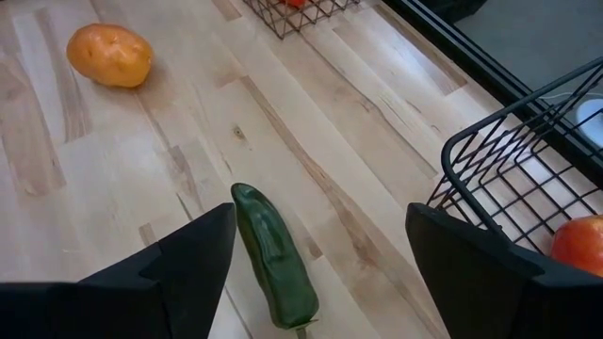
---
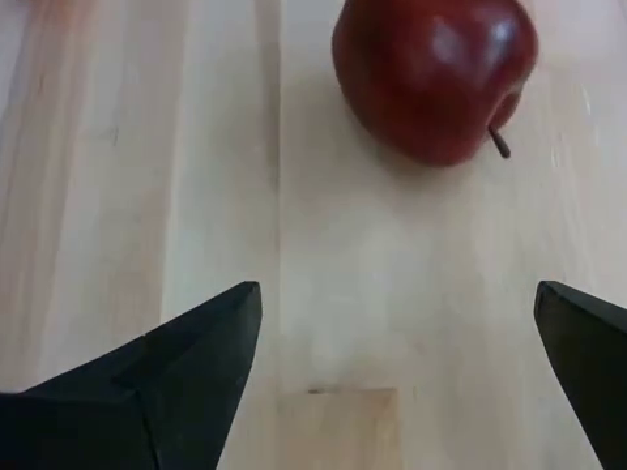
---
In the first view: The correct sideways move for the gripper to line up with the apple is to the right.
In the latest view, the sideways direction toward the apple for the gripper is right.
